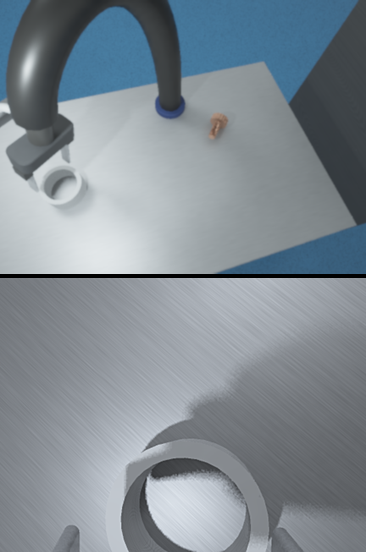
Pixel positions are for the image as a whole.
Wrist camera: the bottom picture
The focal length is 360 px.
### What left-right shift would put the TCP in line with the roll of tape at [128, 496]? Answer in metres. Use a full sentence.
Compared with the fingertips, the roll of tape at [128, 496] sits off to the side by 0.025 metres to the left.

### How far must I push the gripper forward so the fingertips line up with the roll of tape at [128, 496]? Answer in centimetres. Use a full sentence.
To be level with the roll of tape at [128, 496], the gripper must still advance 7.3 centimetres.

